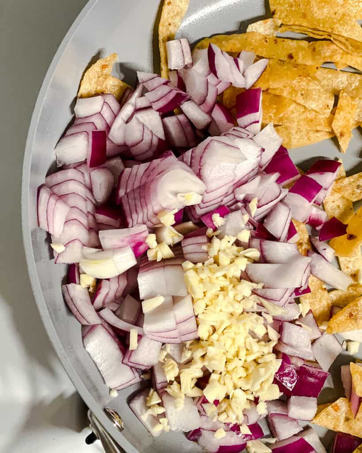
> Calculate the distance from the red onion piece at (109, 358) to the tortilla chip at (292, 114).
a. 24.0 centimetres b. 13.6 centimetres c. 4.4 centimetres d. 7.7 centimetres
b
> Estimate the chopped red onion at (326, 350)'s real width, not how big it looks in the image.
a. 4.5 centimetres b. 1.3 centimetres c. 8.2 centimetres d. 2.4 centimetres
b
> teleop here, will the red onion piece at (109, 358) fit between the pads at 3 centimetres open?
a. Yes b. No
a
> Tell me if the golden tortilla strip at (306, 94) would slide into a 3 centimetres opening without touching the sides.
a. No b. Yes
b
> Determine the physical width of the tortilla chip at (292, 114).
1.4 centimetres
